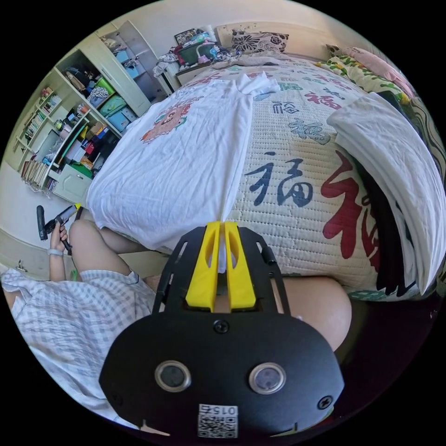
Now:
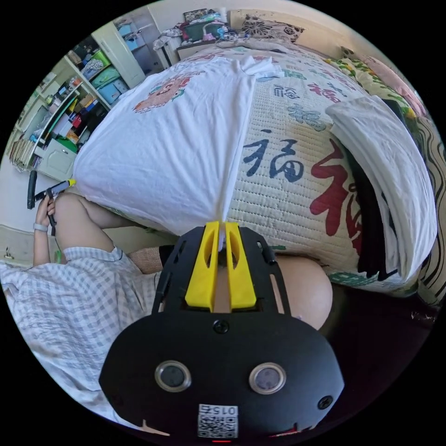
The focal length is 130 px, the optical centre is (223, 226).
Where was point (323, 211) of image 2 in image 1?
[337, 233]
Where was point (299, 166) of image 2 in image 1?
[308, 187]
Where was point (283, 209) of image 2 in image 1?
[295, 236]
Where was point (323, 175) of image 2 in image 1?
[334, 193]
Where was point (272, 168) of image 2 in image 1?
[279, 195]
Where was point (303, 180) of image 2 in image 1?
[313, 203]
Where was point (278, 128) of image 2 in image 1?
[282, 148]
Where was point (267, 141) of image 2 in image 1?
[272, 164]
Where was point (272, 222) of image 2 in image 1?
[284, 251]
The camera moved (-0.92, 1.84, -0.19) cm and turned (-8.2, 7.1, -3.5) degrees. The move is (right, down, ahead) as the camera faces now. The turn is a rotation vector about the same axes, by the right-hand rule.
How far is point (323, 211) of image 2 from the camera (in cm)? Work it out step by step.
Match in image 1: (337, 233)
Lens distortion: too large to triangulate
Depth: about 14.9 cm
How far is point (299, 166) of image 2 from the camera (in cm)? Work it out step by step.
Match in image 1: (308, 187)
Lens distortion: too large to triangulate
Depth: about 16.0 cm
